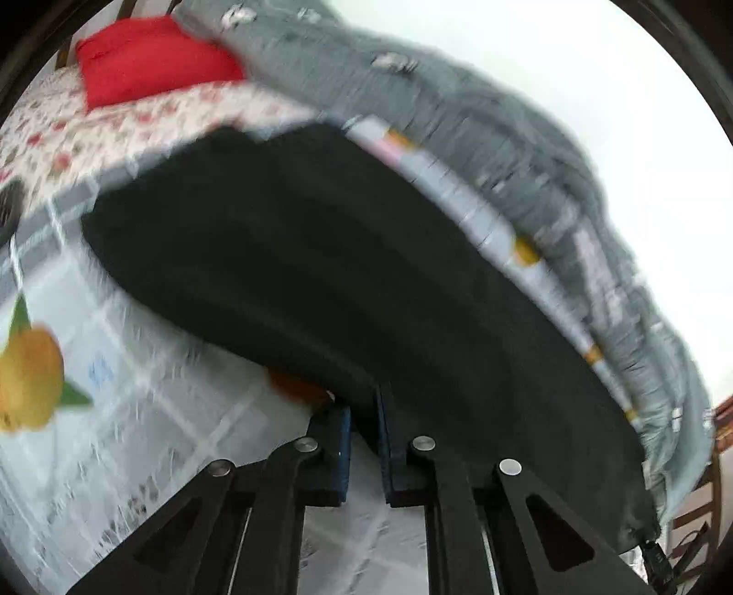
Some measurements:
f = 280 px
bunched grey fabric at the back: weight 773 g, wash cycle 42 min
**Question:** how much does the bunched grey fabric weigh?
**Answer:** 773 g

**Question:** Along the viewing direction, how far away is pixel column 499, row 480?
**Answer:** roughly 2.4 in

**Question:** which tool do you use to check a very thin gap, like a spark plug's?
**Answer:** a feeler gauge

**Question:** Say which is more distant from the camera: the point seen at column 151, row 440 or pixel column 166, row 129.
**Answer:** pixel column 166, row 129

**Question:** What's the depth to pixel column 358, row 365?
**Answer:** roughly 5.4 in

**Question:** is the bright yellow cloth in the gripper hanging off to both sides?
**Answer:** the cloth is black, not yellow

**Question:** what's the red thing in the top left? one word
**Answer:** cushion

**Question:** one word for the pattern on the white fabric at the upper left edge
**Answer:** floral

